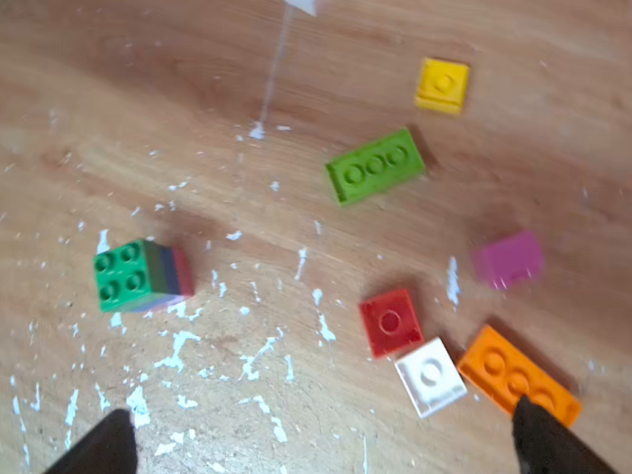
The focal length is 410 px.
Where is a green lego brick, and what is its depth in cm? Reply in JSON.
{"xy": [364, 172], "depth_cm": 28.7}
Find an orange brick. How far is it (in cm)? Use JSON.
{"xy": [501, 371], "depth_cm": 24.3}
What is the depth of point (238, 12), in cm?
34.4
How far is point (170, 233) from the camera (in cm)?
30.2
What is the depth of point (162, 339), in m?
0.283
